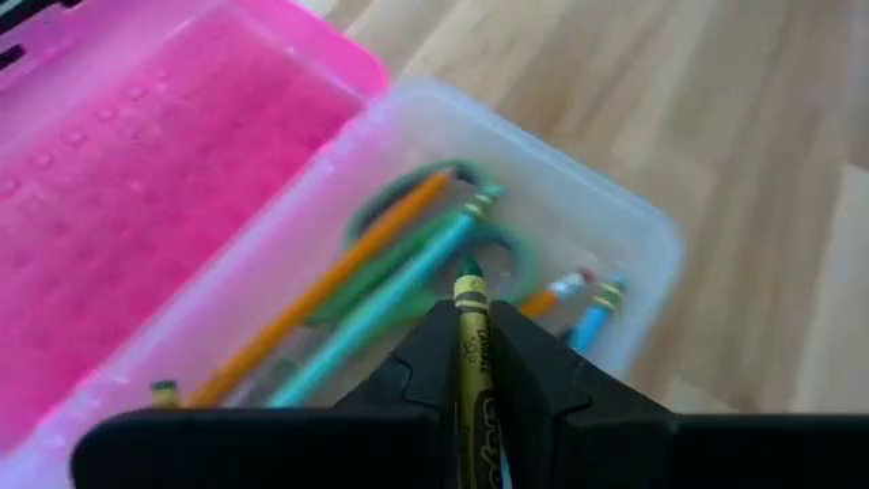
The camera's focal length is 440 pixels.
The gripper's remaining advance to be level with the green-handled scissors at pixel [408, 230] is 9.1 cm.
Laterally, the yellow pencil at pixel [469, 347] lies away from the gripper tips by 0.3 cm to the left.
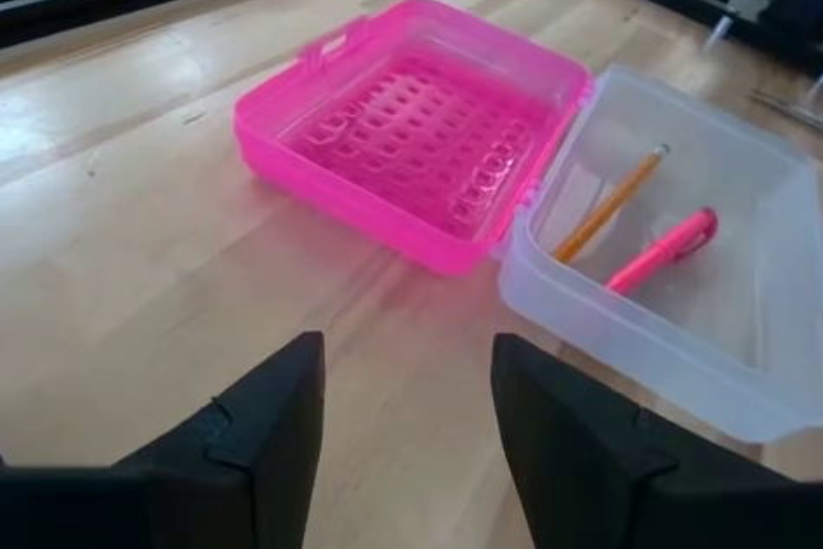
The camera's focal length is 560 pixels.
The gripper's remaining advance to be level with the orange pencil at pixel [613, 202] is 19.1 cm.
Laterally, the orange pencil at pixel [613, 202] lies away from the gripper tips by 11.9 cm to the right.
